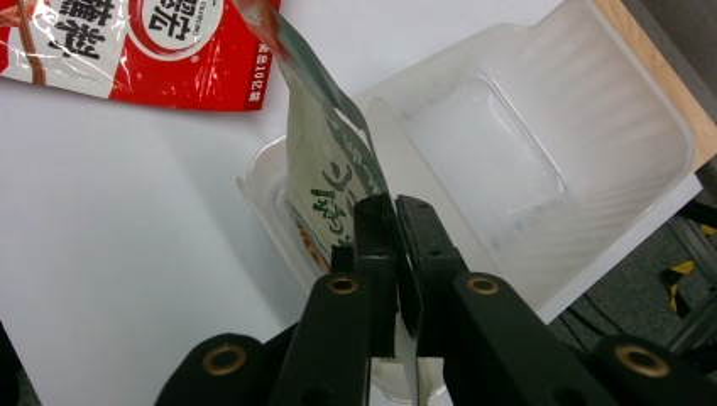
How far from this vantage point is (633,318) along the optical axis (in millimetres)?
999

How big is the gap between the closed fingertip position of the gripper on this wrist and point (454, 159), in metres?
0.19

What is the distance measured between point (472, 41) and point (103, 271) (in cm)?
27.9

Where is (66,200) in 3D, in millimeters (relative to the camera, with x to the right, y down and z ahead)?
(-177, -1, 221)

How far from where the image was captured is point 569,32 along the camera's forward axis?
9.38 inches

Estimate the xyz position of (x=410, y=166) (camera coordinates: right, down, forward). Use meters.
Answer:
(0.037, -0.025, 0.261)

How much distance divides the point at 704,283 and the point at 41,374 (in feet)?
4.84

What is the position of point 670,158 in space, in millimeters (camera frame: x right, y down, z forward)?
(189, -27, 221)

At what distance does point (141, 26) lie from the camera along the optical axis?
0.25m

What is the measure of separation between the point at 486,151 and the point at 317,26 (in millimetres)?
164

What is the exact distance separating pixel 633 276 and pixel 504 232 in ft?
3.36

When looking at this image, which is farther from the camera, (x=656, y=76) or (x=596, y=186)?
(x=656, y=76)

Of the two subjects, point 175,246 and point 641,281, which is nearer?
point 175,246

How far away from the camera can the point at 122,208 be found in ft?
0.74

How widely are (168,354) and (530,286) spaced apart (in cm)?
23.6

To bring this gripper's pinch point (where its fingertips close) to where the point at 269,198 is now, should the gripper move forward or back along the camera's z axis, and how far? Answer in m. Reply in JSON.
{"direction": "forward", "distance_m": 0.131}

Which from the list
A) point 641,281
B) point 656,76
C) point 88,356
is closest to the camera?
point 88,356

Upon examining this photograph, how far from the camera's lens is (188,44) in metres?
0.26

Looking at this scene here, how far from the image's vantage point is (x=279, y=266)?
238 millimetres

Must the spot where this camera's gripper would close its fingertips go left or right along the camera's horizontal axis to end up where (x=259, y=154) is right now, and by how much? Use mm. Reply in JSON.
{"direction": "left", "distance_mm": 72}

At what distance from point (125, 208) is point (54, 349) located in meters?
0.09

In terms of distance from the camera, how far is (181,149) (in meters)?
0.24

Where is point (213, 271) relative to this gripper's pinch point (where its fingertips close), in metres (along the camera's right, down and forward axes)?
(-0.099, 0.037, 0.117)

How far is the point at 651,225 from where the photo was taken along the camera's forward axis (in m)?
0.30

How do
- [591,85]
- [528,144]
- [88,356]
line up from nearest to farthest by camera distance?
[88,356] < [591,85] < [528,144]

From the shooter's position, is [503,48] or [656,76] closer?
[503,48]

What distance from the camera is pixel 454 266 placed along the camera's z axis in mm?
75
